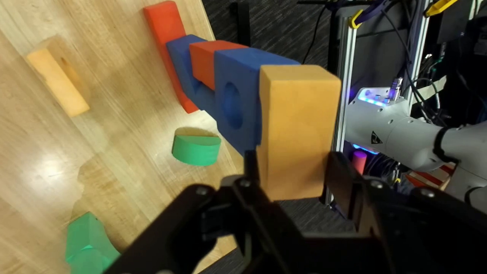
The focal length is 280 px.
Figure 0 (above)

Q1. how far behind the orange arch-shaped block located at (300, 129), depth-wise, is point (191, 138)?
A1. 29.9 cm

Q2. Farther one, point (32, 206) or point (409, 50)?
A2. Point (409, 50)

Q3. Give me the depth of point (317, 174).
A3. 17.8 cm

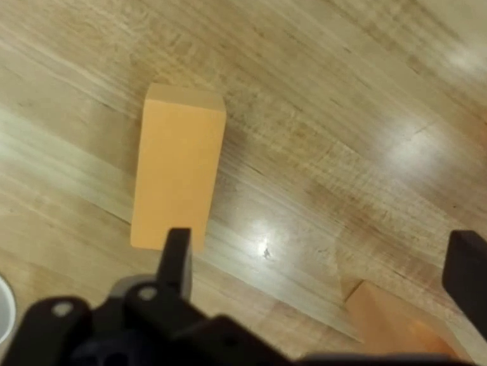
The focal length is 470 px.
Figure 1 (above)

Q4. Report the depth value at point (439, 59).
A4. 25.3 cm

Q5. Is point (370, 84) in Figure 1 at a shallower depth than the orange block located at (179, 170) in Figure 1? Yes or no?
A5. No

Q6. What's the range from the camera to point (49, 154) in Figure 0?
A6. 39.7 cm

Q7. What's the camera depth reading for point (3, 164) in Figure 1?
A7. 24.0 cm

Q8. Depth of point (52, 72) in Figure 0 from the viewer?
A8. 29.4 cm

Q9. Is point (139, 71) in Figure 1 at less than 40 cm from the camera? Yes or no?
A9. Yes

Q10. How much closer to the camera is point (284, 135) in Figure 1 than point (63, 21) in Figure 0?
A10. 8.2 cm

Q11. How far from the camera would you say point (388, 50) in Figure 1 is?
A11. 24.9 cm

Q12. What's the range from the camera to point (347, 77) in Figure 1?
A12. 25.2 cm

